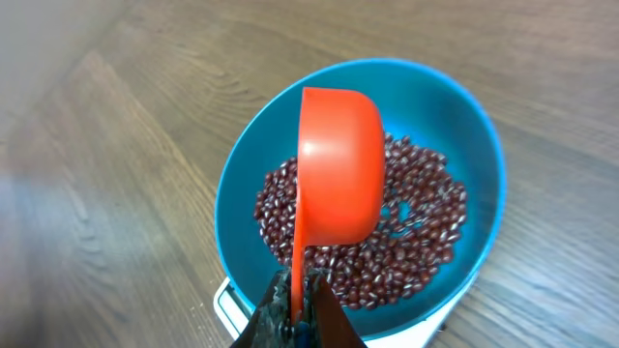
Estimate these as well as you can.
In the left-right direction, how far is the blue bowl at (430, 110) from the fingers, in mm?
right: 78mm
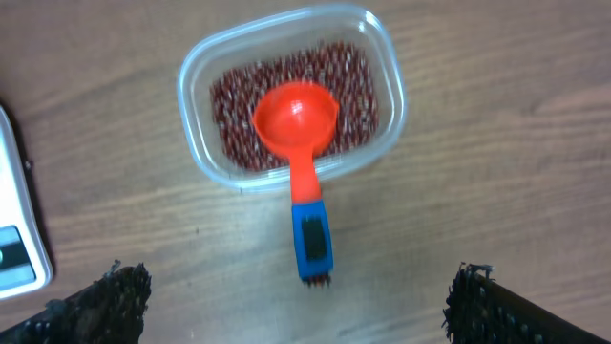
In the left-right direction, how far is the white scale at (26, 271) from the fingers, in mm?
left: 253mm
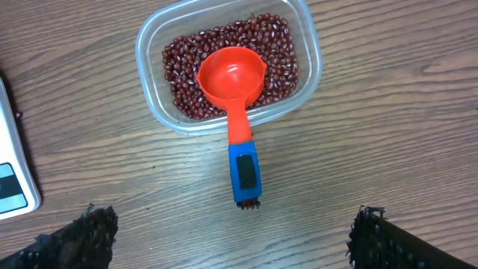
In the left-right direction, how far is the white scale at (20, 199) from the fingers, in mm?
left: 252mm
